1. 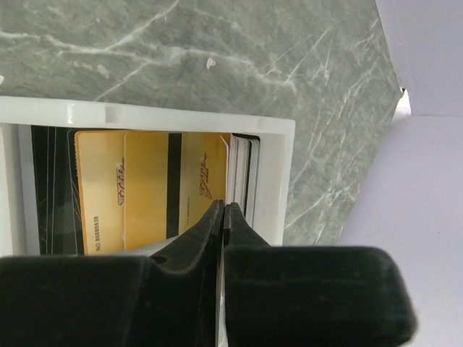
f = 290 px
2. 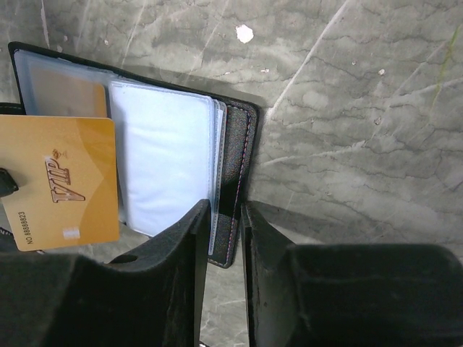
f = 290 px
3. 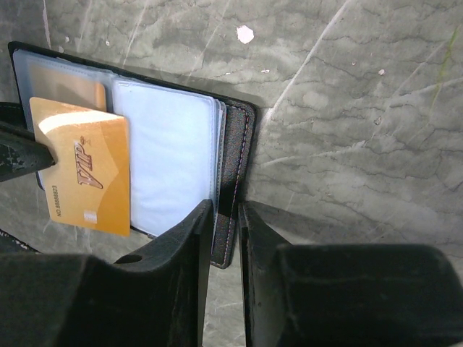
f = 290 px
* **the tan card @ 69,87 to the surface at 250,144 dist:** 10 cm
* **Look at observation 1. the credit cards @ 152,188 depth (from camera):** 21 cm
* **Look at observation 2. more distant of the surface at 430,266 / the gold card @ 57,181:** The gold card @ 57,181
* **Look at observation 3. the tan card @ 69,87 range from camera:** 15 cm
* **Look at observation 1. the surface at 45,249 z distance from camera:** 18 cm
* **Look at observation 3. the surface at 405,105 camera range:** 10 cm
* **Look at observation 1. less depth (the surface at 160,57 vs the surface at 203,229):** The surface at 203,229
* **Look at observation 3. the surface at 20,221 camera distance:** 26 cm
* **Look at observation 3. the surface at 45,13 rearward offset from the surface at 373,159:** 4 cm
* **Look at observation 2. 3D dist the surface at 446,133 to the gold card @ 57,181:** 17 cm
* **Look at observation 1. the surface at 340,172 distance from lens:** 41 cm
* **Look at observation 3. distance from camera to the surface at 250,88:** 13 cm
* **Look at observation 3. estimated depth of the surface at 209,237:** 13 cm
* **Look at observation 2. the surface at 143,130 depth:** 14 cm
